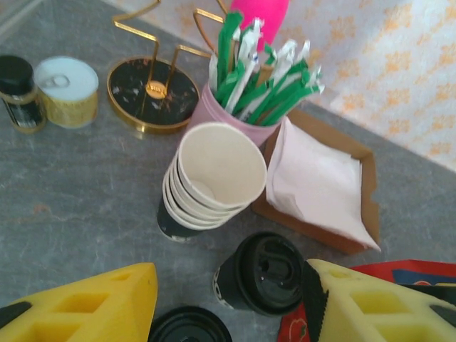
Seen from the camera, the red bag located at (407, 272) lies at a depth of 26.3 cm.
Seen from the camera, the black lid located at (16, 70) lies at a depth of 30.3 cm.
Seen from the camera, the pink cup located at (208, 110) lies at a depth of 33.9 cm.
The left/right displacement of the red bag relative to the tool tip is 17.1 cm right.
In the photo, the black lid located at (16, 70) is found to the left of the gripper.
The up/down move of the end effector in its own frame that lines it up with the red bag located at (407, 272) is 12.9 cm down.
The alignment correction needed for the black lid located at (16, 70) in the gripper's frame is 23.2 cm left and 3.9 cm up.
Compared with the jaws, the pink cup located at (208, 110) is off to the left.
